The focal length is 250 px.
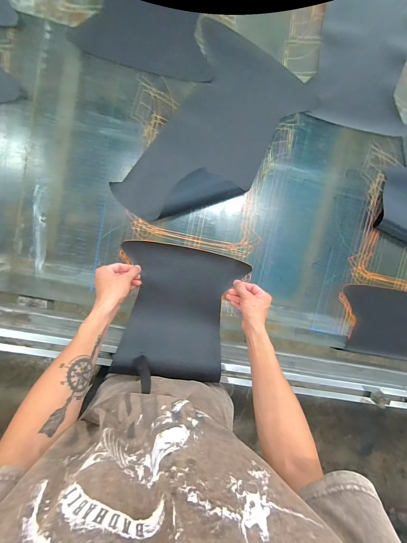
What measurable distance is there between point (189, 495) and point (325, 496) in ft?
0.587

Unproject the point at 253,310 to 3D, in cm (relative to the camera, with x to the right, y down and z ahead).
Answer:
(11.1, 8.6, 54.3)

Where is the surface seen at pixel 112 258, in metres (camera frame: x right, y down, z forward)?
(-0.216, -0.031, 0.584)

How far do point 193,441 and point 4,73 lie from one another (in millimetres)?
765

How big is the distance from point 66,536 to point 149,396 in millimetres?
195

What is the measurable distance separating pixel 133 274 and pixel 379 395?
70.5 cm

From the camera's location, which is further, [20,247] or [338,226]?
[338,226]

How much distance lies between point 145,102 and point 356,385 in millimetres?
883

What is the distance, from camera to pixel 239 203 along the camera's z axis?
60.0 cm

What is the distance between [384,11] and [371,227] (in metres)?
0.494

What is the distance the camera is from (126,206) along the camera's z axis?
0.571 metres

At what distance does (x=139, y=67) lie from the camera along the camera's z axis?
551 mm

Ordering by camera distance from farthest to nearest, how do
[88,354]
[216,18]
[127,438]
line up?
[216,18] > [88,354] > [127,438]

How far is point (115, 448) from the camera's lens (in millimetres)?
287

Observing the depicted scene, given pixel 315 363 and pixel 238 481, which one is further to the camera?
pixel 315 363

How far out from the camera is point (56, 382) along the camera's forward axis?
38.0cm

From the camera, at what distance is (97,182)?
22.09 inches

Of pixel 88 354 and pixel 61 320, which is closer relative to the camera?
pixel 88 354

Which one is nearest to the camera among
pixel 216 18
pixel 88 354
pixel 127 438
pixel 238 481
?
pixel 238 481

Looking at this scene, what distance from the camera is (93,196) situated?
22.22 inches

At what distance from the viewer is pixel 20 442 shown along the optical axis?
1.064 ft

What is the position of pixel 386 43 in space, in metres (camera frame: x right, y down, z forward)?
(0.439, -0.547, 0.587)

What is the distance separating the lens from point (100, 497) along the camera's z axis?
0.221m
